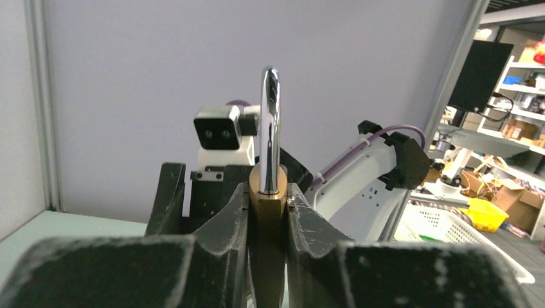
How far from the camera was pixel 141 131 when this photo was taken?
753 mm

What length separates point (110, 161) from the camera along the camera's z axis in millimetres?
777

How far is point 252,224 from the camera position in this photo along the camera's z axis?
0.088m

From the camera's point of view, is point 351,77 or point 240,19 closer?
point 240,19

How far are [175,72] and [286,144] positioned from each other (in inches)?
13.85

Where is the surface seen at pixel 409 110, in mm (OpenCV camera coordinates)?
(381, -123, 777)

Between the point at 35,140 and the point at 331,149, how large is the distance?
2.586 feet

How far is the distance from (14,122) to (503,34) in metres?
5.174

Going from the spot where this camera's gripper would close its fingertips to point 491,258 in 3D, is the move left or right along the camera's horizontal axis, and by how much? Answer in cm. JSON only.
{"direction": "right", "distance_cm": 2.9}

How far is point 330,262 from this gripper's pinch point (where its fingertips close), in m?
0.116

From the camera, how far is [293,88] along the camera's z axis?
0.738 meters

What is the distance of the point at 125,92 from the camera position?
0.717 metres

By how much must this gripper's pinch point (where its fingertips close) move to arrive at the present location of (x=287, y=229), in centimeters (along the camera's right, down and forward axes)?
(0.6, 0.4, -6.5)

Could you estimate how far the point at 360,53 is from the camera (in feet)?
2.356

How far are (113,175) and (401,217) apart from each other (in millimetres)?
877

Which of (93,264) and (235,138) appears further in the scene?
(235,138)

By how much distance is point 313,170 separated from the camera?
818 millimetres

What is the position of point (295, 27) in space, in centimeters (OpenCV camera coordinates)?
(5.2, -31.8, 68.9)

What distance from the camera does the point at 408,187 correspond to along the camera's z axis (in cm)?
45.9

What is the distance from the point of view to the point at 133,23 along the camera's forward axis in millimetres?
666

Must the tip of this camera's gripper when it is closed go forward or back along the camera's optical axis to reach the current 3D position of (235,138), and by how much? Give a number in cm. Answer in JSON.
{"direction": "forward", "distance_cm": 12.2}

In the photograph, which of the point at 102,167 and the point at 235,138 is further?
the point at 102,167

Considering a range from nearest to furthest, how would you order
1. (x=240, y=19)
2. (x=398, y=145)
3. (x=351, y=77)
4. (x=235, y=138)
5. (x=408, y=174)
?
(x=235, y=138) → (x=398, y=145) → (x=408, y=174) → (x=240, y=19) → (x=351, y=77)

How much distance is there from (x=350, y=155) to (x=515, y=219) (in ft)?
12.082

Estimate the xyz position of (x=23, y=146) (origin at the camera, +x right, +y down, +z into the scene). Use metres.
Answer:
(-0.617, -0.019, 0.673)

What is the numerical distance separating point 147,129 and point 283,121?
37.1cm

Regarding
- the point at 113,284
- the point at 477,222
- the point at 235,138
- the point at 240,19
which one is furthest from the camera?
the point at 477,222
